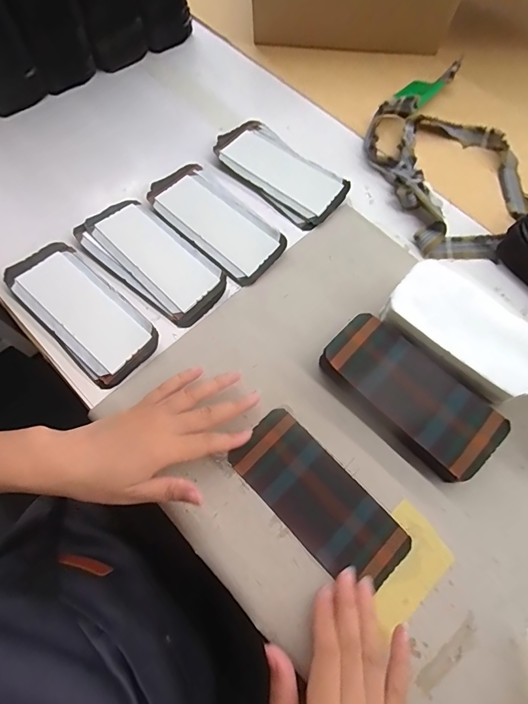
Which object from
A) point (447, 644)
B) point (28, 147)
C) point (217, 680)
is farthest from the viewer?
point (28, 147)

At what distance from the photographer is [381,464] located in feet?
1.213

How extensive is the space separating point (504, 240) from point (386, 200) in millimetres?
138

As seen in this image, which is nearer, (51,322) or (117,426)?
(117,426)

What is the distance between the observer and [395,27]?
0.546 metres

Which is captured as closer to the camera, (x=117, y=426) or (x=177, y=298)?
(x=117, y=426)

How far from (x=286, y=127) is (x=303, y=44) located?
15.2 centimetres

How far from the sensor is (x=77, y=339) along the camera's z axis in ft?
1.298

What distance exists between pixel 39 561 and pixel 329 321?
38.5 cm

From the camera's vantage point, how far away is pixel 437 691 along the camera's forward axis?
0.308 m

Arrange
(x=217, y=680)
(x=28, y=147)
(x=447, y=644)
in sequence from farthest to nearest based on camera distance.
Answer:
1. (x=28, y=147)
2. (x=217, y=680)
3. (x=447, y=644)

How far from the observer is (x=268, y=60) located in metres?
0.587

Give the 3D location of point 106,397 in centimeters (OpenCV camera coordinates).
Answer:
(-15.0, 4.3, 38.6)

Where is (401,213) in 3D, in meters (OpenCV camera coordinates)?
(0.164, -0.165, 0.482)

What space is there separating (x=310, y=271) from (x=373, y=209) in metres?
0.123

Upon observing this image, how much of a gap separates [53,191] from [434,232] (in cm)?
45.6

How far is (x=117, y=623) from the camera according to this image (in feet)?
1.219

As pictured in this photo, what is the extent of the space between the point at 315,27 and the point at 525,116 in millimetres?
305

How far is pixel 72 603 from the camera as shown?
0.371 metres

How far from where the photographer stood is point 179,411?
354 millimetres

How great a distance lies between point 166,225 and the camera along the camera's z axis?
18.08 inches

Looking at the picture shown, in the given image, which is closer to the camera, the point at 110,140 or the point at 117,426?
the point at 117,426

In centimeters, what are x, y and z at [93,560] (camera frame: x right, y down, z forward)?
(-17.8, 21.7, 42.1)
